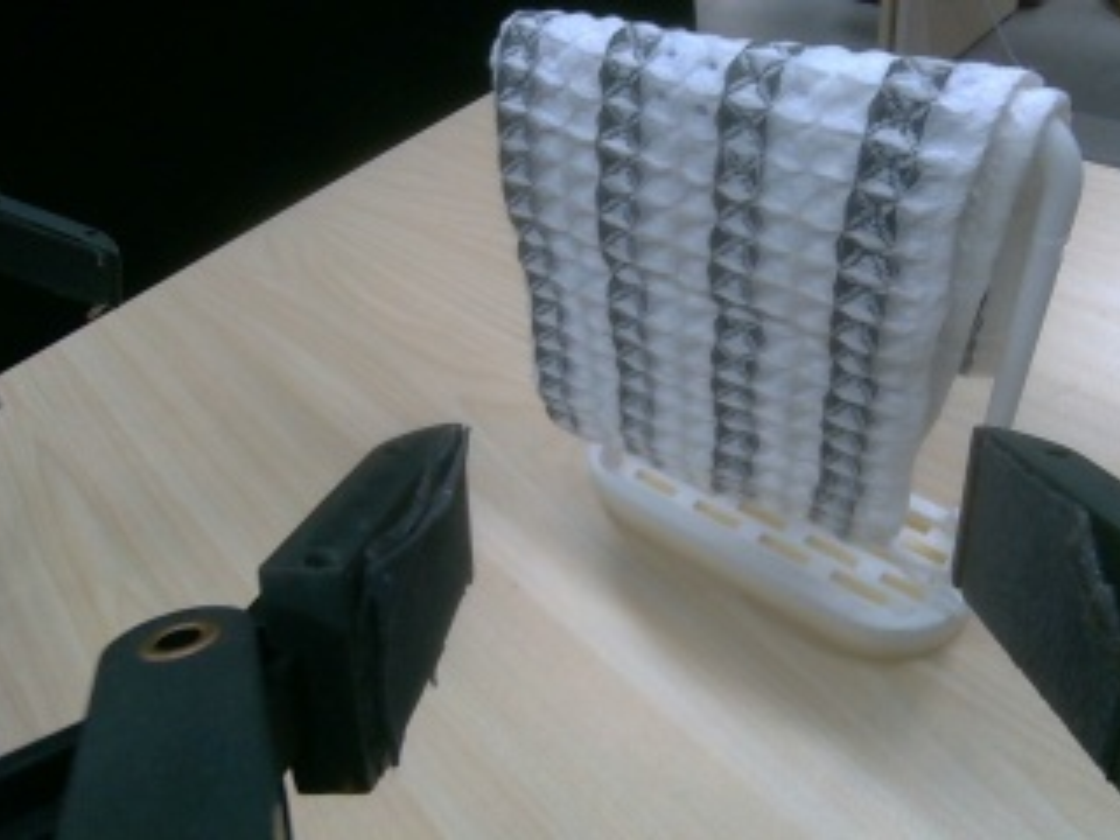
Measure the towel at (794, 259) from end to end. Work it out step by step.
True span ~ 13.8 cm
Edge pixels: (501, 164), (983, 321)
Span in pixels = sqrt((983 - 501)**2 + (321 - 164)**2) = 507 px
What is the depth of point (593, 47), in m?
0.190
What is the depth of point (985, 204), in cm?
15.5
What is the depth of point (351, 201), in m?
0.560
